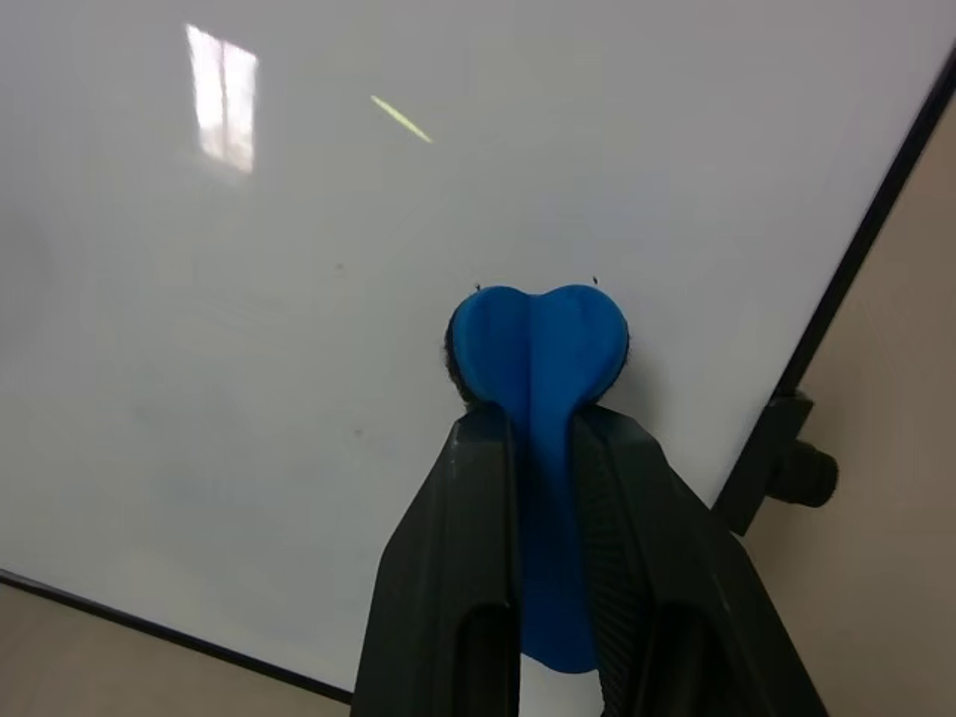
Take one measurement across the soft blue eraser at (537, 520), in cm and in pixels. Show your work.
True span ≈ 6.2 cm
Edges: (537, 295), (537, 660)
Apparent span = 660 - 295 = 365 px
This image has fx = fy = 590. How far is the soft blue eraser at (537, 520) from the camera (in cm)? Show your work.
Depth = focal length * true span / apparent span = 590 * 6.2 / 365 = 10.0 cm
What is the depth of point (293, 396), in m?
0.133
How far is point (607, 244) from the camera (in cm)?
12.0
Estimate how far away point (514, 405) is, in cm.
9.7
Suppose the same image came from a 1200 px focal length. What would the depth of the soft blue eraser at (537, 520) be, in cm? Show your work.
Depth = focal length * true span / apparent span = 1200 * 6.2 / 365 = 20.4 cm
